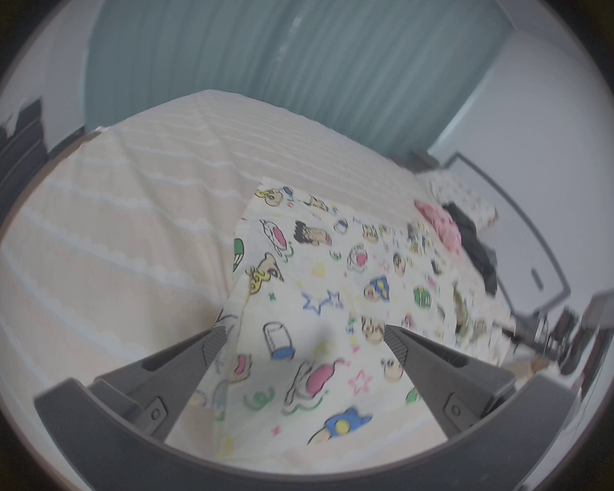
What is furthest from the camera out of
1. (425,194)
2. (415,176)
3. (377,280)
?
(415,176)

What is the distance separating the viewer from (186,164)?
0.756 feet

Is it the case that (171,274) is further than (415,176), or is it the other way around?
(415,176)

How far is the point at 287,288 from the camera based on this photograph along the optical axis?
151mm

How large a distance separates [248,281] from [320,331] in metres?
0.080

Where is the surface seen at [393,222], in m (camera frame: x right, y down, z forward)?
(0.230, -0.063, 0.421)

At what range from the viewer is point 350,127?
1176 mm

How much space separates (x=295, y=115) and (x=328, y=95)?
0.399m

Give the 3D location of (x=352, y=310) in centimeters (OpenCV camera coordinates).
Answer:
(5.6, 8.0, 19.5)

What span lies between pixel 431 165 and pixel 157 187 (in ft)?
6.141

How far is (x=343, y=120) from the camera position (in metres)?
1.121

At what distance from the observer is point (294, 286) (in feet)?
0.584

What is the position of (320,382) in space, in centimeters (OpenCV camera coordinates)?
(1.1, 11.0, 11.3)

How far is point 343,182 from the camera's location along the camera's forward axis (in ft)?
1.426

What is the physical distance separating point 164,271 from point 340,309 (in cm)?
19.2

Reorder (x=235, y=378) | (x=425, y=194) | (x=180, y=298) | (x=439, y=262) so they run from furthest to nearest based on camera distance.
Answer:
(x=425, y=194)
(x=439, y=262)
(x=180, y=298)
(x=235, y=378)

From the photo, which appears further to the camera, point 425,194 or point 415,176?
point 415,176

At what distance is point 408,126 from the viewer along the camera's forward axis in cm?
118.8

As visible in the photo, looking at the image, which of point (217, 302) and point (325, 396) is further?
point (217, 302)

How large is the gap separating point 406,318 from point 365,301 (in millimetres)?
83

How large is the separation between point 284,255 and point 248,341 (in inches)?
4.33

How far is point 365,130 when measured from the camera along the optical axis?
47.47 inches

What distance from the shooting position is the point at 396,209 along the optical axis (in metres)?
0.497
